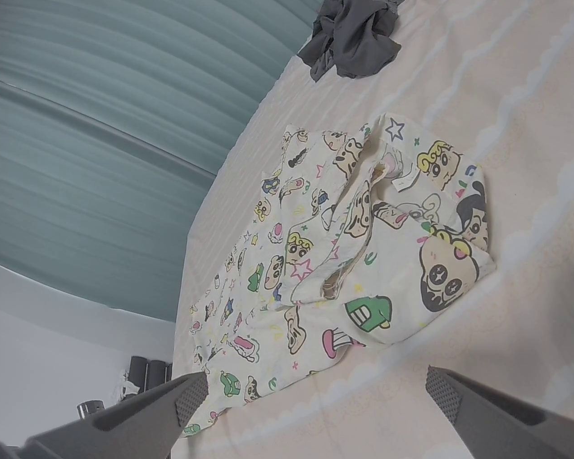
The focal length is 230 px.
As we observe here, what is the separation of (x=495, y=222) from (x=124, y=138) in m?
1.818

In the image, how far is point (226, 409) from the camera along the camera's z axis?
0.949 feet

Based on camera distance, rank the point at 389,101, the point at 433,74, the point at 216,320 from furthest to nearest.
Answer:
the point at 216,320 → the point at 389,101 → the point at 433,74

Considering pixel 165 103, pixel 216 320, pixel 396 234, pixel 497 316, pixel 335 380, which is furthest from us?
pixel 165 103

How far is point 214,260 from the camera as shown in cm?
65.2

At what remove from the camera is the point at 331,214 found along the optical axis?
0.857 ft

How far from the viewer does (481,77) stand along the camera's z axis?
0.510ft

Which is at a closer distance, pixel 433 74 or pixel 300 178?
pixel 433 74

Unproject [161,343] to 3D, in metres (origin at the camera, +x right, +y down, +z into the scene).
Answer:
(-1.282, 1.095, 2.036)

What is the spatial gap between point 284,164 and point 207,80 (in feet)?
4.240

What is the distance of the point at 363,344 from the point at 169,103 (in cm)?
166.2

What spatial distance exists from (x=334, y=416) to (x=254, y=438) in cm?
14.2

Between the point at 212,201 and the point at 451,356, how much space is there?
1.115 m

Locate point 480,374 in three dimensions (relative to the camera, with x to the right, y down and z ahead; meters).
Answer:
(0.107, 0.078, 0.087)

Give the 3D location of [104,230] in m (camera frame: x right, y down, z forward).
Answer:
(-1.449, -0.029, 1.613)

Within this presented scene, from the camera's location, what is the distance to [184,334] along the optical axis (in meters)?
0.690

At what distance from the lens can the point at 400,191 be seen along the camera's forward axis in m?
0.192

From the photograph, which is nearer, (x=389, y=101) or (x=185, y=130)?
(x=389, y=101)

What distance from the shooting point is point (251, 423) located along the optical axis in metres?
0.231

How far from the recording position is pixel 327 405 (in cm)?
16.1

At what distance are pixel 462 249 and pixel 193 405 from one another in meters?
0.154

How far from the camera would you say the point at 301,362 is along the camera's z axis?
18.7 centimetres

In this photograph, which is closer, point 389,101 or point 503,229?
point 503,229
